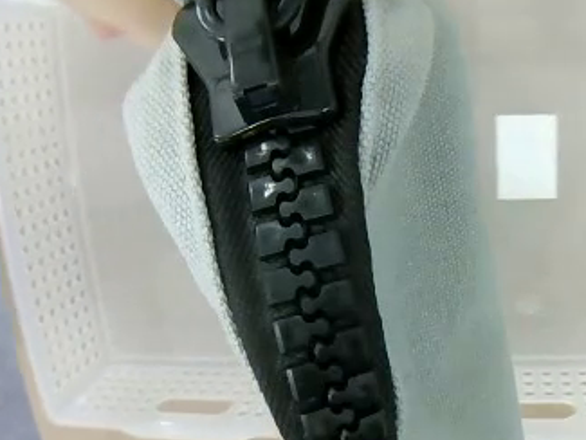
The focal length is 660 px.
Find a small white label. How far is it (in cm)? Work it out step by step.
Location: (525, 137)
Edge pixels: (526, 116), (526, 199)
Span in pixels = 199 − 116 = 83 px
Real span ≈ 4.9 cm
Distance from the camera = focal length × real span ÷ span in pixels = 660 × 4.9 ÷ 83 = 39.0 cm
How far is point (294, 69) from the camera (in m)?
0.102
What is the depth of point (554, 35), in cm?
34.0
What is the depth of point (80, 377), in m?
0.436
